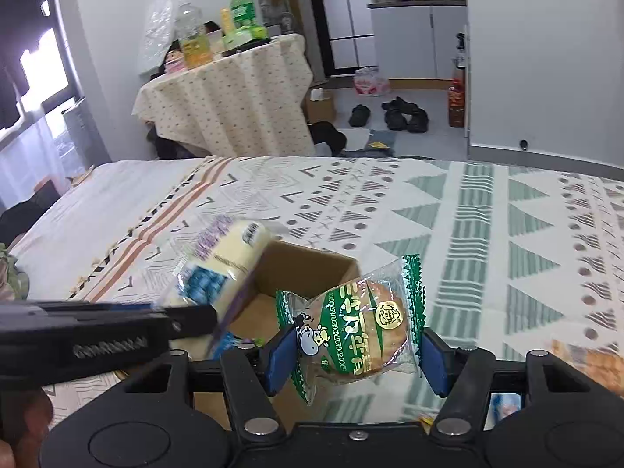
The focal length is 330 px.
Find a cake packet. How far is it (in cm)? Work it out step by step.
Location: (362, 329)
Endpoints: (345, 283), (371, 375)
Span in the image = sqrt((371 - 345)^2 + (375 - 283)^2) = 96 px
True span: about 4.1 cm
Depth = focal length * true span / span in the image = 330 * 4.1 / 96 = 14.1 cm
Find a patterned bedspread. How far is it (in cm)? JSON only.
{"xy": [533, 258], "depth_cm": 38.9}
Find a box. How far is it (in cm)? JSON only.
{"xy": [306, 271], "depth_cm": 32.9}
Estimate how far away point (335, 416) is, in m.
0.278
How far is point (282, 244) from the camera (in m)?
0.325
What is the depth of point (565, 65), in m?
1.049
